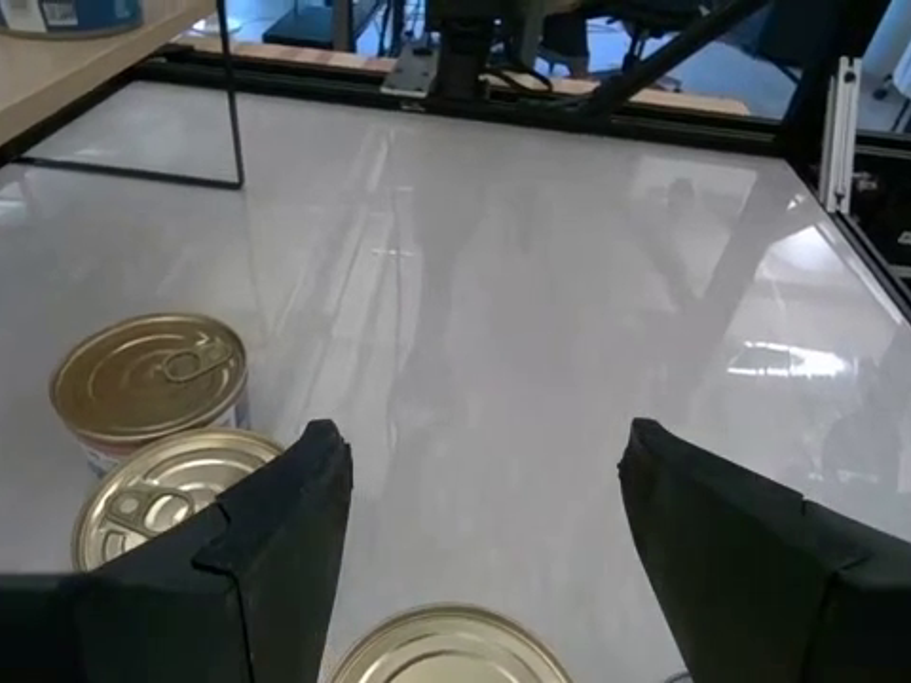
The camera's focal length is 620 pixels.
> The gripper needs to line up with the gold pull-tab tin seen at [441, 651]; what side-to-side move does that take? Report lengths in cm. Positive means left.
0.6
> Along the approach axis, how far is the gold pull-tab tin seen at [441, 651] ahead of the jaws? Report lengths in cm.
5.9
> Q: Based on the wrist camera image, which vertical direction must the end effector shift to point directly at the gold pull-tab tin seen at [441, 651]?
down
